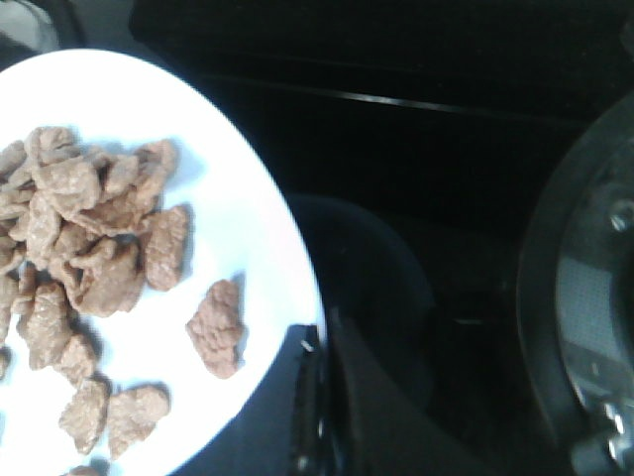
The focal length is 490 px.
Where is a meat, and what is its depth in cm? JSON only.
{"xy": [214, 329], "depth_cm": 13.8}
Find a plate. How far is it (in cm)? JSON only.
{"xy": [120, 101], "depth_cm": 13.7}
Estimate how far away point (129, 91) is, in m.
0.13
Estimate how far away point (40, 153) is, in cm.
15.4
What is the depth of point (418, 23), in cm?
26.1
